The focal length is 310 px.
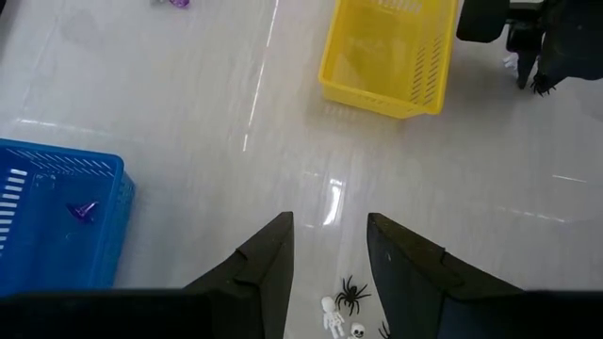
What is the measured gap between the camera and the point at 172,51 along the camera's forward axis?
12.17 inches

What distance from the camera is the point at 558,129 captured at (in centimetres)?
34.2

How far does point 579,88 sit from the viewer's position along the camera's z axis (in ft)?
1.17

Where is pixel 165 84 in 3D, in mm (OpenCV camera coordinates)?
(-138, -88, 302)

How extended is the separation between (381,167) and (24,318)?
29.8 cm

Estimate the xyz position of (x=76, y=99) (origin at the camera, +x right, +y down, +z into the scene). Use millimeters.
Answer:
(-219, -71, 290)

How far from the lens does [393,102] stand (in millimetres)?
275

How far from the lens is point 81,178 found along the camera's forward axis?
0.27 metres

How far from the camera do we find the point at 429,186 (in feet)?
1.03

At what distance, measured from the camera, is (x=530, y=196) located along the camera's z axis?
324 mm

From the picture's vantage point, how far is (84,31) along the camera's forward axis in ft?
0.99

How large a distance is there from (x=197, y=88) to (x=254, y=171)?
10.2 centimetres

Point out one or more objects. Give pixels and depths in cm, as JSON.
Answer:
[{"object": "blue basket", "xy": [57, 218], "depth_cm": 26.7}, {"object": "small spider", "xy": [350, 296], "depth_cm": 28.4}]

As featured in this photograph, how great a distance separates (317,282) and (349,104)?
17.8 centimetres

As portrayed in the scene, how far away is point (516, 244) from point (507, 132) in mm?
121

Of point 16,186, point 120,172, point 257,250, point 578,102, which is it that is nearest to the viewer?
point 257,250

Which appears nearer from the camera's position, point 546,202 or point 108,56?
point 108,56

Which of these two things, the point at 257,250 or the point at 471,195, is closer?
the point at 257,250
